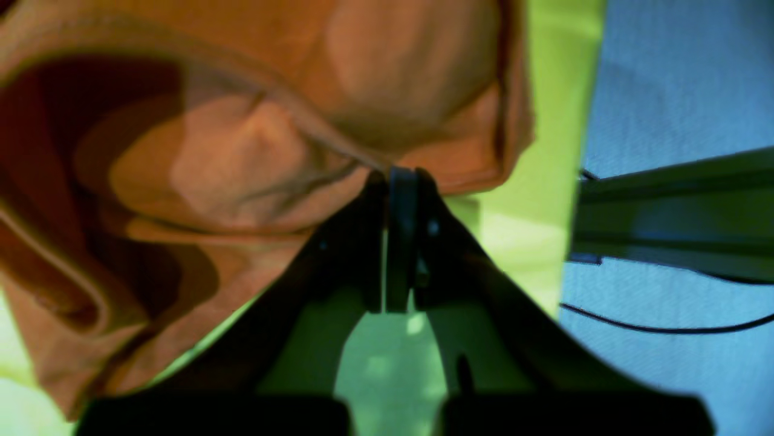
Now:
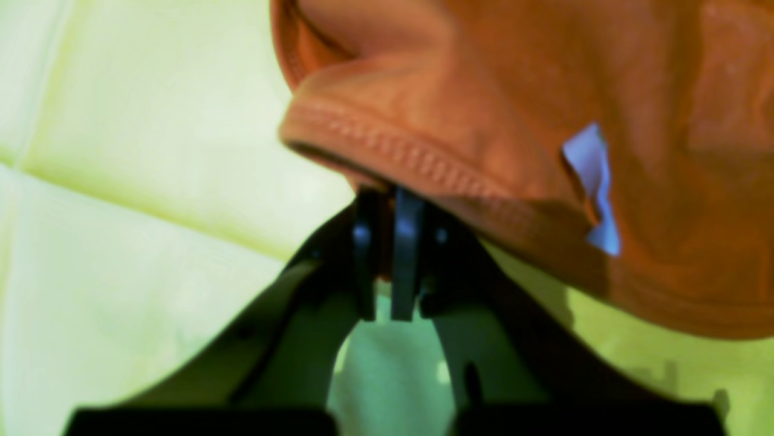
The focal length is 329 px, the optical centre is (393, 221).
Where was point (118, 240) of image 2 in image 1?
out of view
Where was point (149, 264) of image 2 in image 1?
out of view
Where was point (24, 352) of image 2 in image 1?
out of view
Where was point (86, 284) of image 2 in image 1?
out of view
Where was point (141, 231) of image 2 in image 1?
out of view
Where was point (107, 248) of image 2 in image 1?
out of view
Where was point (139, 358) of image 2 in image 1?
out of view
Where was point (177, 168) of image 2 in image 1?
out of view
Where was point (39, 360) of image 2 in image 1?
out of view
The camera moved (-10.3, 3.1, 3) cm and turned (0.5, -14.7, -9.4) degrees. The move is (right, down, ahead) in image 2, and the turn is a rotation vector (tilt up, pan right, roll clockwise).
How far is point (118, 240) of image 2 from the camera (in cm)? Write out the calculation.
Match in image 1: out of view, so can't triangulate
Depth ≈ 13.2 cm
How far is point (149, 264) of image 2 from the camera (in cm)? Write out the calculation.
Match in image 1: out of view, so can't triangulate
Depth ≈ 13.0 cm
